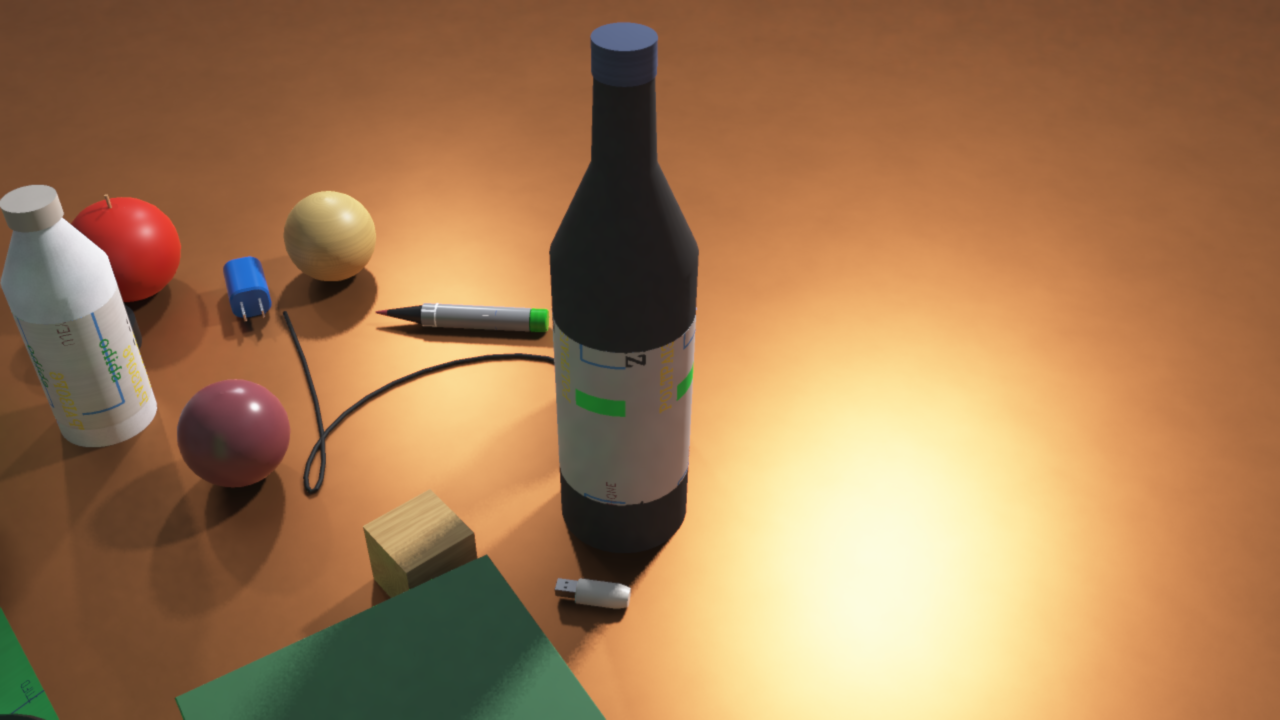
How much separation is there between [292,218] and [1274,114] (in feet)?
2.945

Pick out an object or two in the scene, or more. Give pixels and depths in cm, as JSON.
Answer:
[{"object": "plug", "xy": [594, 592], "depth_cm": 65.2}, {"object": "bottle", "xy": [624, 316], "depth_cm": 58.0}]

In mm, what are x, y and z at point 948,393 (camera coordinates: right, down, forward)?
(209, 23, 802)

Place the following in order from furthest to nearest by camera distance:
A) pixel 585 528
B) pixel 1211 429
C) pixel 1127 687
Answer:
1. pixel 1211 429
2. pixel 585 528
3. pixel 1127 687

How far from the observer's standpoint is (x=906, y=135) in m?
1.079

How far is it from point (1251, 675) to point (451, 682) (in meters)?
0.419

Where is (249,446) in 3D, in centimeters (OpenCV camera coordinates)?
(-22.8, 5.0, 69.1)

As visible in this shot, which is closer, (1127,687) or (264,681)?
(264,681)

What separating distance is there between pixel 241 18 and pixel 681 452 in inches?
33.80

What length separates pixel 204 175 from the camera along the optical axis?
39.92 inches

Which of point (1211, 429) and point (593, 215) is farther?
point (1211, 429)

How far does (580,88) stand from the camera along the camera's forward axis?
1.146 meters

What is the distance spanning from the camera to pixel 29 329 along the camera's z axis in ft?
2.286

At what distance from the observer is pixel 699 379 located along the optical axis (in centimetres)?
81.1

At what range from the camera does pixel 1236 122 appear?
110.4cm

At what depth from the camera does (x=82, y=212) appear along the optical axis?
0.844 meters

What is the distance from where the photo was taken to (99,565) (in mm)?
679

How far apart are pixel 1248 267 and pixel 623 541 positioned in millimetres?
566
